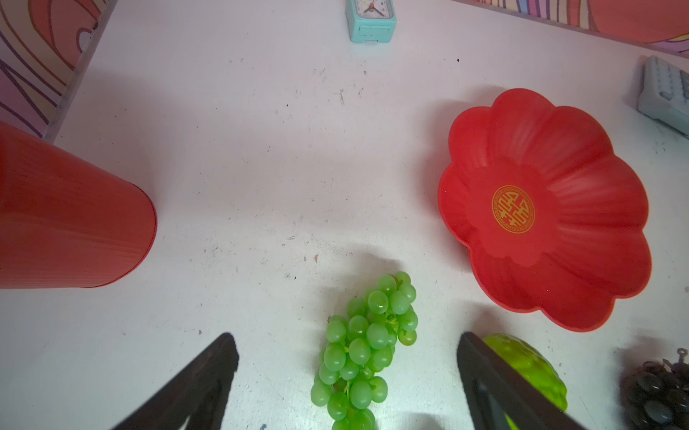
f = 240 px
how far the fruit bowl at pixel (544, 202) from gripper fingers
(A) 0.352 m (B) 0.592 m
A
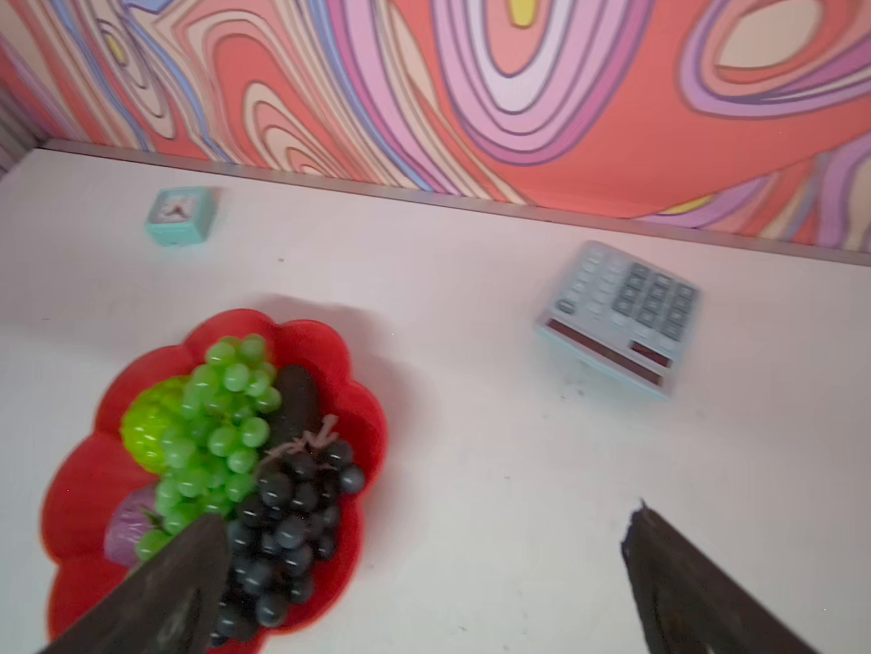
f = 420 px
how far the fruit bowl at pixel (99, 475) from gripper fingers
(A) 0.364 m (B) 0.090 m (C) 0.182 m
A
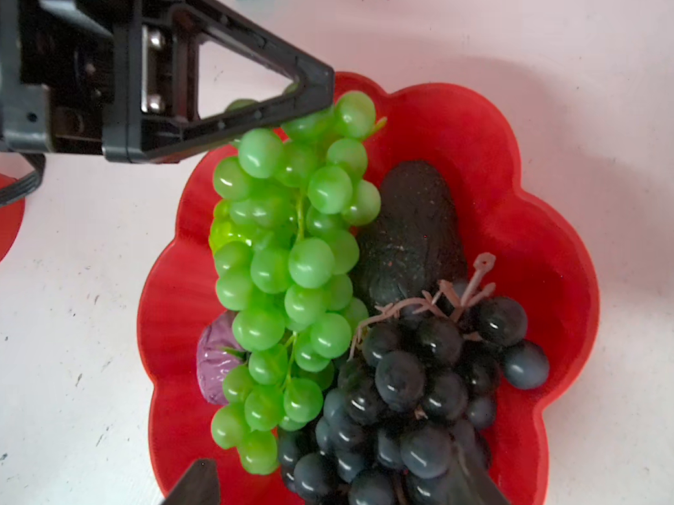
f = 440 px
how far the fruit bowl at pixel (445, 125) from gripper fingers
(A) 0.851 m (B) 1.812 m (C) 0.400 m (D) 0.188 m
D
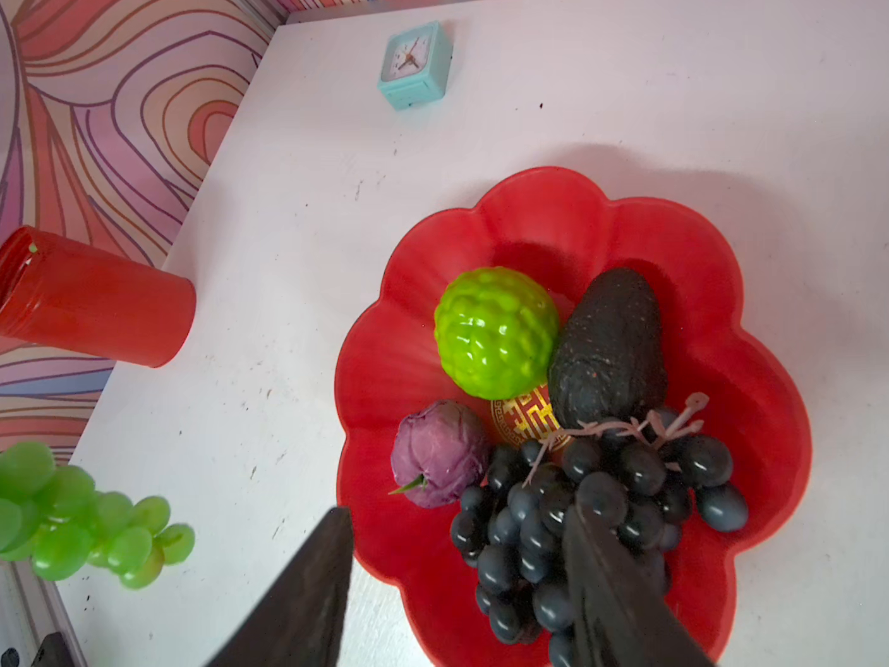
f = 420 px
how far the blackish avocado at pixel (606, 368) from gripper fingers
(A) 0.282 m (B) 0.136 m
B
